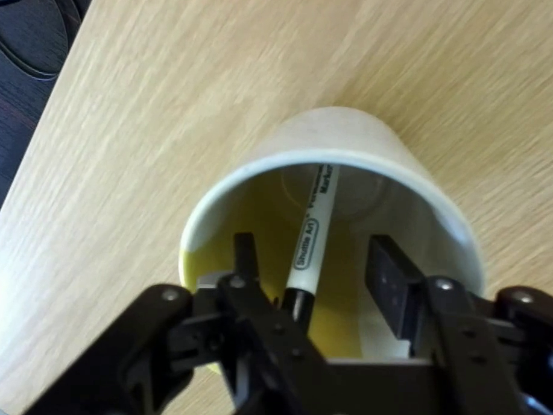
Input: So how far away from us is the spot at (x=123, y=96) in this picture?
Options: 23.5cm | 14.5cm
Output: 23.5cm
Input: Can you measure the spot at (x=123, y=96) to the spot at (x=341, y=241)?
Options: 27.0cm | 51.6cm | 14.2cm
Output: 14.2cm
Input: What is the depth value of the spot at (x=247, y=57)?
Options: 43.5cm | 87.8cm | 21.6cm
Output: 21.6cm
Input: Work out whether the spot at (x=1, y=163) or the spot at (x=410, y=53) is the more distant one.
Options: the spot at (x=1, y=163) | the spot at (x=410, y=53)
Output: the spot at (x=1, y=163)
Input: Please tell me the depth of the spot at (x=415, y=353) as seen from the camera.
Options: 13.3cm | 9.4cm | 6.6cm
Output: 13.3cm
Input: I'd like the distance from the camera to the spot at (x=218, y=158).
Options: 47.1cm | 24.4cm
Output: 24.4cm
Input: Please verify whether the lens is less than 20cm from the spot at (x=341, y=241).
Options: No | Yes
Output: No
